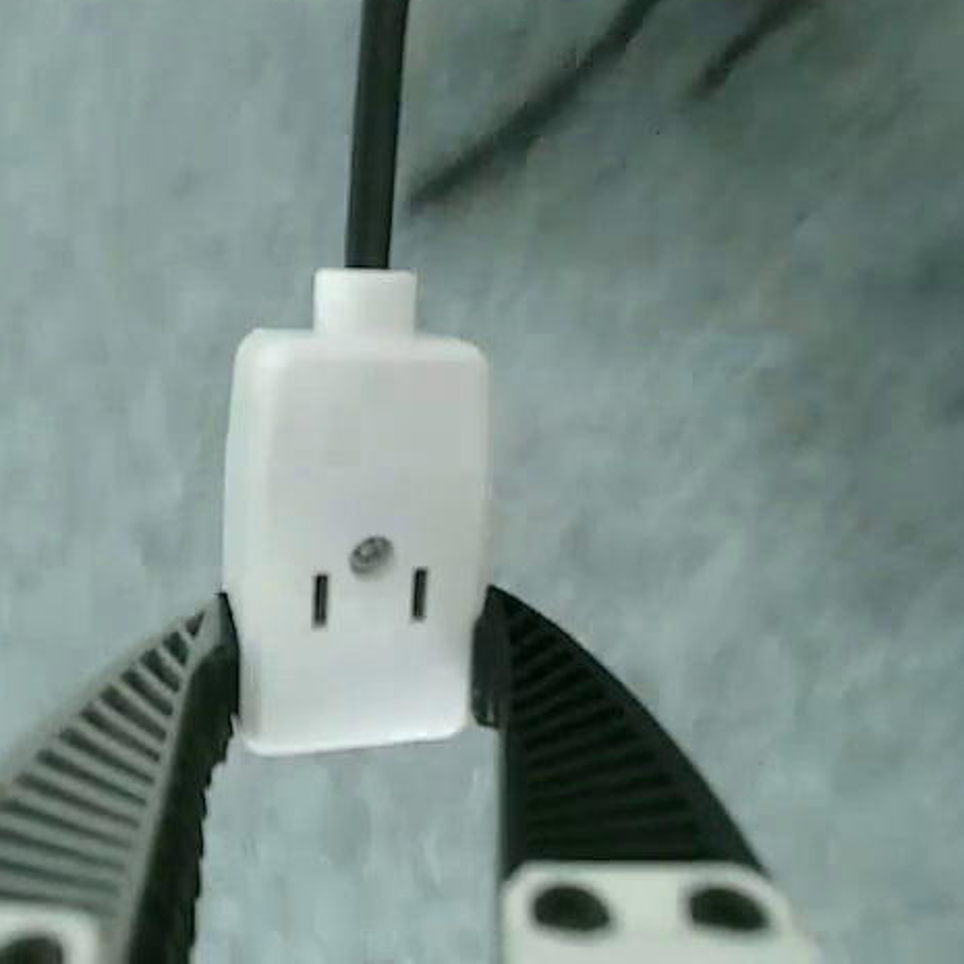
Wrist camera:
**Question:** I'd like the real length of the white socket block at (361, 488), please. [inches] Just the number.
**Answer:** 2.4

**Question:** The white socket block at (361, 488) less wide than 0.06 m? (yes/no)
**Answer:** yes

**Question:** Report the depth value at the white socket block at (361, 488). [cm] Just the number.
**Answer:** 11.7

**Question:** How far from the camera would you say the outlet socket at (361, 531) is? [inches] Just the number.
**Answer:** 4.6

